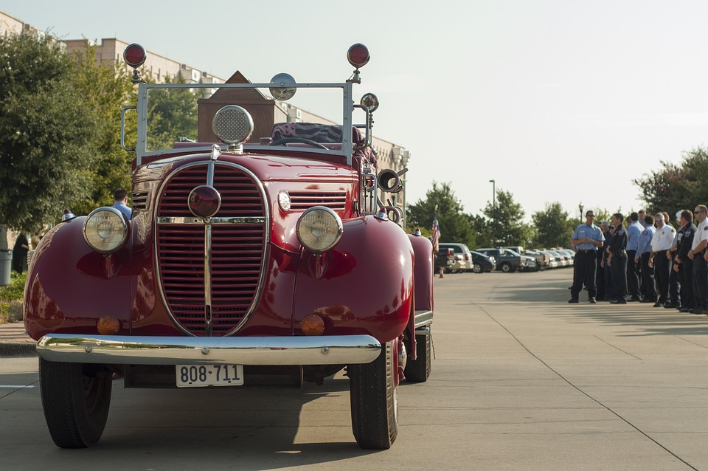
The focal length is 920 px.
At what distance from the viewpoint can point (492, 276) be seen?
1716 inches

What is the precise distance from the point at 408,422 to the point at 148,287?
6.94 feet

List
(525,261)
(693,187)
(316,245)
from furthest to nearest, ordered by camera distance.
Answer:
(525,261) > (693,187) > (316,245)

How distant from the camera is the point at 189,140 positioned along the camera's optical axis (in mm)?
7445

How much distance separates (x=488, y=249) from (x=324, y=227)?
53.5 m

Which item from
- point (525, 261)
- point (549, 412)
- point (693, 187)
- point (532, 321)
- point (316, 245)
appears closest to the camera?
point (316, 245)

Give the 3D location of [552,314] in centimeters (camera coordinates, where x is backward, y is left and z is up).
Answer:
(-1694, -363, -145)

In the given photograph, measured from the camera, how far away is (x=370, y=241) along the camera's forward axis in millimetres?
5285

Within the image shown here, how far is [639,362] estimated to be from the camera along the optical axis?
965 centimetres

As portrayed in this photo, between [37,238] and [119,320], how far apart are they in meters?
28.4

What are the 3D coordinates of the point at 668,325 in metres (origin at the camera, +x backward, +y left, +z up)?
(-13.96, -4.75, -1.37)

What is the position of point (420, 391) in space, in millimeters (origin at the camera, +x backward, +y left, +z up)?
(-7645, -546, -1291)

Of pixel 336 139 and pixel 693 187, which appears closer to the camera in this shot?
pixel 336 139

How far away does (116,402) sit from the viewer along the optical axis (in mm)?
7238

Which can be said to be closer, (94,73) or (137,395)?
(137,395)

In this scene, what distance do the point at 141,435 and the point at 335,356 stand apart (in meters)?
1.81

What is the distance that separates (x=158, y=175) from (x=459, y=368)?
14.9 feet

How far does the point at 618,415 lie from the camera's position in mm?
6504

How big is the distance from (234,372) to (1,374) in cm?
465

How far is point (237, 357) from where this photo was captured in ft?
15.6

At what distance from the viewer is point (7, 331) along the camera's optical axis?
11570 mm

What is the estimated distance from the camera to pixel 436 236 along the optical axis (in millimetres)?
35281

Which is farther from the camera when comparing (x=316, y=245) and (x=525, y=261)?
(x=525, y=261)
